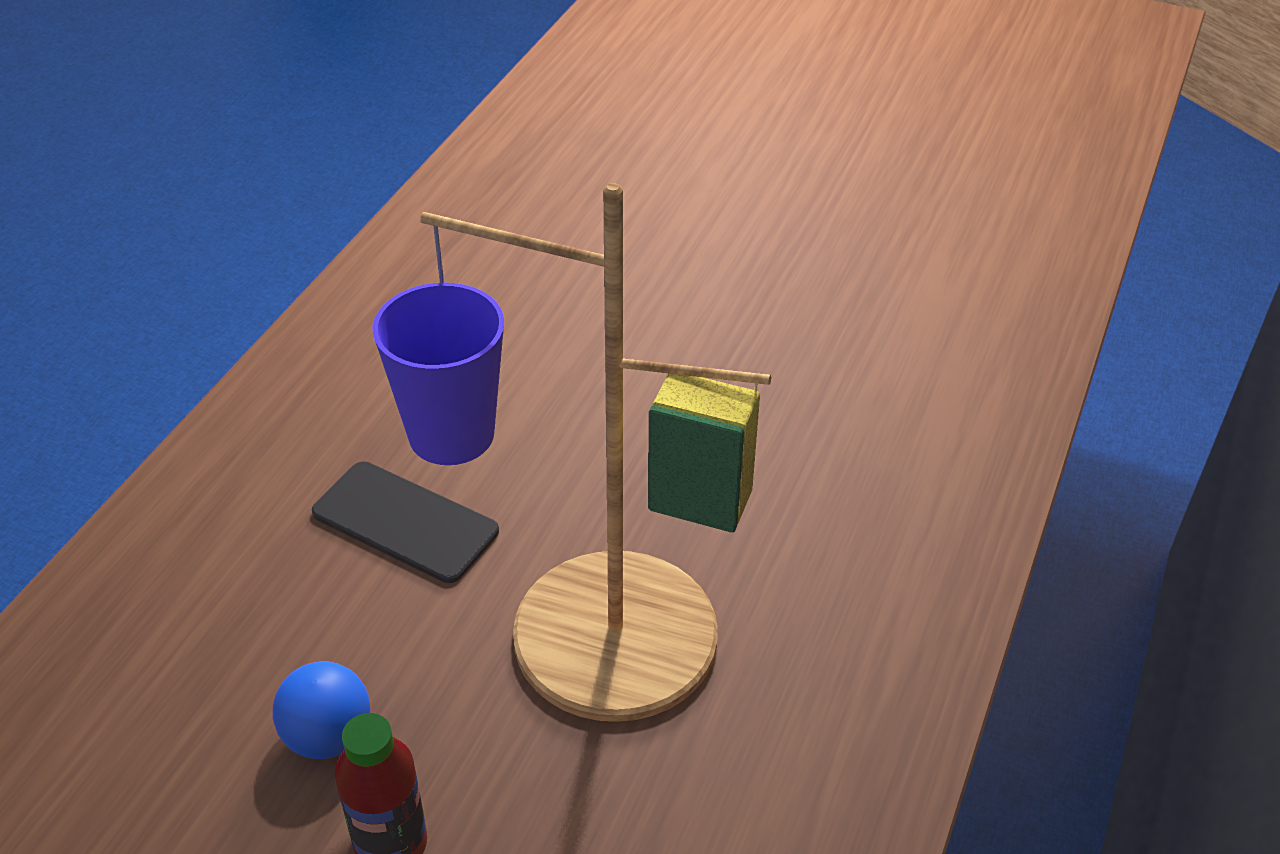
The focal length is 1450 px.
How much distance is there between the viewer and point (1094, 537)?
2419mm

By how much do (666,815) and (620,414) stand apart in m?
0.283

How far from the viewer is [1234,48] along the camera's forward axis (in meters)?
3.221

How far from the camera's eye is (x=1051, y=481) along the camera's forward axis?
1.219 meters

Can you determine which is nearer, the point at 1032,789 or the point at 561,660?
the point at 561,660

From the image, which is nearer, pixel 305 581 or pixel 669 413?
pixel 669 413

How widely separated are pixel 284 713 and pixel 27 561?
1.573 metres

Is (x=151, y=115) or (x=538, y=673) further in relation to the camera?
(x=151, y=115)

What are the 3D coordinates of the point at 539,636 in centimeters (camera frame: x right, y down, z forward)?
(-7.5, 15.6, 108.3)

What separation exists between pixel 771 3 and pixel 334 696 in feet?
3.709

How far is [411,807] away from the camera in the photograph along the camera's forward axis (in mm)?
926

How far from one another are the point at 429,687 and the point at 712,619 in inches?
8.52

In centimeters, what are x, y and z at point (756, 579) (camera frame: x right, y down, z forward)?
(9.2, 12.0, 114.1)

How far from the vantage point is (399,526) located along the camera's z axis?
45.92 inches

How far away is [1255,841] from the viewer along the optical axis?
1.026 metres

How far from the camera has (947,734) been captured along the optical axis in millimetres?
1041

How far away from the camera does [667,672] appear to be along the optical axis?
1.060 m

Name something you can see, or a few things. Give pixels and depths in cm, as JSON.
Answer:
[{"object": "sponge", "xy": [702, 450], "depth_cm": 87.3}, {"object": "bottle", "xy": [379, 789], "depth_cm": 89.5}]
